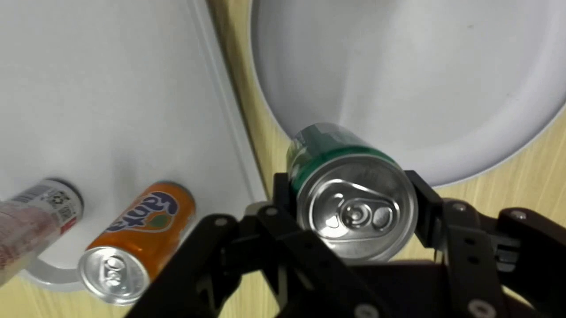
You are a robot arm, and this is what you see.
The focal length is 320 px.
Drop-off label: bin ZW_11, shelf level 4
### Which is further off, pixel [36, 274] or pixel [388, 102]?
Pixel [36, 274].

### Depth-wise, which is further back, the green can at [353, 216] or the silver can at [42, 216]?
The silver can.

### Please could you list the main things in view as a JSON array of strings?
["black gripper", "green and silver can", "orange Fanta can", "pale can with a barcode", "round plate", "light grey tray", "light wooden surface"]

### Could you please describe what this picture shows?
A black gripper holds a green and silver drink can by a pale round plate, with an orange Fanta can and another can lying on a light tray to the left, all on a light wooden surface.

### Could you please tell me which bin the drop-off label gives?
ZW_11

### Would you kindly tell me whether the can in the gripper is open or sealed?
Sealed

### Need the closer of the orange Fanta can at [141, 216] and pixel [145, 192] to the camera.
The orange Fanta can at [141, 216].

